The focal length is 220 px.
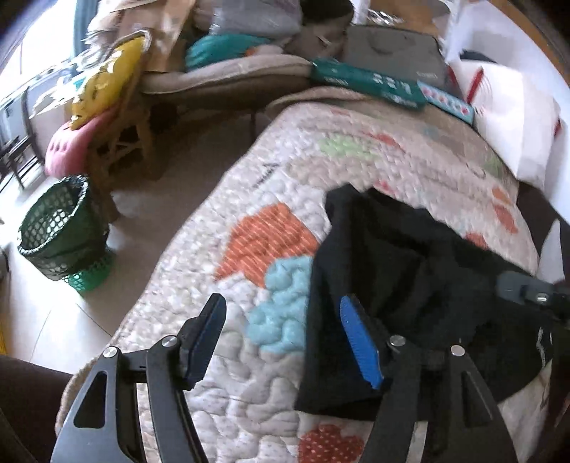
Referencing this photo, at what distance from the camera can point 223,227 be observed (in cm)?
21.3

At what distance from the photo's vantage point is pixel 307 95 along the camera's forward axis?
46.1cm

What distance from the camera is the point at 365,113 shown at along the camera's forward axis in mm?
478

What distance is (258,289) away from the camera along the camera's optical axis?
0.163 meters

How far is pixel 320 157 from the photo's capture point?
0.287 metres

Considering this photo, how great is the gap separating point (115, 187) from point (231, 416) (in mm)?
956

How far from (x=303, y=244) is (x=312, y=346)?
0.093 m

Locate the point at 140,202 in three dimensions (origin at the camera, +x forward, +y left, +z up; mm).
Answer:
(663, 517, 135)

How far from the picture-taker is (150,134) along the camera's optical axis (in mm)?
619

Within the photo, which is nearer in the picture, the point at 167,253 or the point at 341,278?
the point at 341,278

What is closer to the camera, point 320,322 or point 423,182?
point 320,322

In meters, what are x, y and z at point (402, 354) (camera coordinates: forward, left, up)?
(0.061, -0.042, -0.041)

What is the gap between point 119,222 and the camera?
1.958ft

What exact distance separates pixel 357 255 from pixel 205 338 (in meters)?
0.107

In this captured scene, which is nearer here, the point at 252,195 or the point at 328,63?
the point at 252,195

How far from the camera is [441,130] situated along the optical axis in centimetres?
44.7

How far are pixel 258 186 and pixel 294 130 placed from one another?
6.51 inches

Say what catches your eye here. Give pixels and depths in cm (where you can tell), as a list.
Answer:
- green mesh basket [61,232]
- wooden chair [118,142]: 52.5 cm
- black pants [403,271]: 14.1 cm
- quilted bed cover [257,221]: 21.1 cm
- white pillow [513,128]
